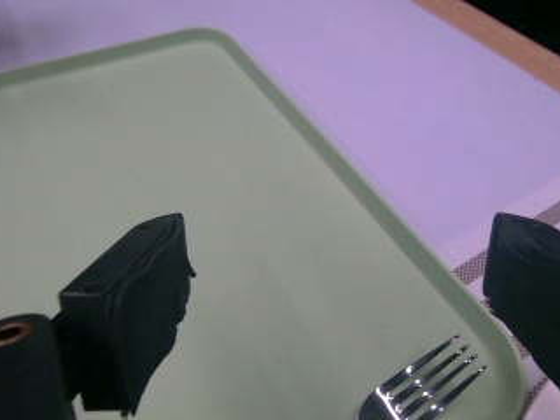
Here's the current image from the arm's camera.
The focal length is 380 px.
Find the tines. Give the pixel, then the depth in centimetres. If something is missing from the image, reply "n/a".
(422, 385), 17.7 cm
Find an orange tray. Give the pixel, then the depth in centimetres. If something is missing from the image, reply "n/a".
n/a
